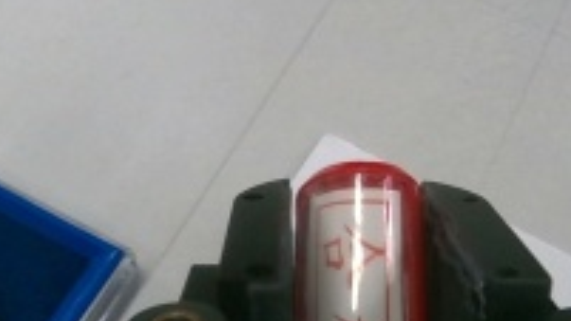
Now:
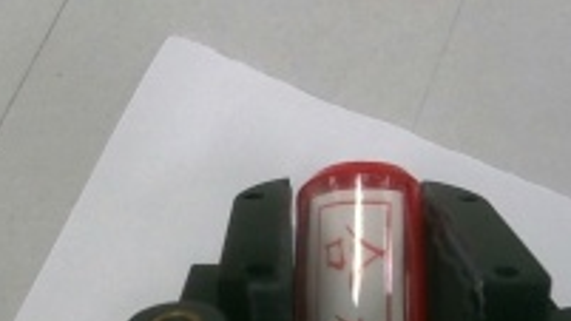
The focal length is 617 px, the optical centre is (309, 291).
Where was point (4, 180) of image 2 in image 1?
[216, 208]
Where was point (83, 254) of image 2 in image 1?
hidden
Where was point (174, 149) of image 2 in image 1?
hidden
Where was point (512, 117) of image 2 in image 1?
[535, 205]
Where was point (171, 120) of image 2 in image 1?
hidden
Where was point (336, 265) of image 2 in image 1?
moved
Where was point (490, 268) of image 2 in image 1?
on the gripper
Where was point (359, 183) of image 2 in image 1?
moved
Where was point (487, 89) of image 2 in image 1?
[519, 186]
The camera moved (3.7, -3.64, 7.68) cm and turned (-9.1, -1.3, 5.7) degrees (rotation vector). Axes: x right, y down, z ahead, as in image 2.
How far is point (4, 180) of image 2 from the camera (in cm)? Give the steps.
In image 1: (216, 208)
Lens distortion: small
Without the rotation = (216, 208) rotated by (9.1, 1.3, -5.7) degrees = (214, 115)
Parallax in x = 214 − 4 = 210 px
Pixels from centre = 214 − 309 = -95 px
Depth = (focal length × move right − pixels from centre × move ahead) / parallax = (617 × 3.7 − (-95) × 7.68) / 210 = (2282.9 − (-729.6)) / 210 = 3012.5 / 210 = 14.3 cm
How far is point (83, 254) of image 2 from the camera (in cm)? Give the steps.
In image 1: hidden, so can't triangulate
Depth by eye ≈ 13.8 cm
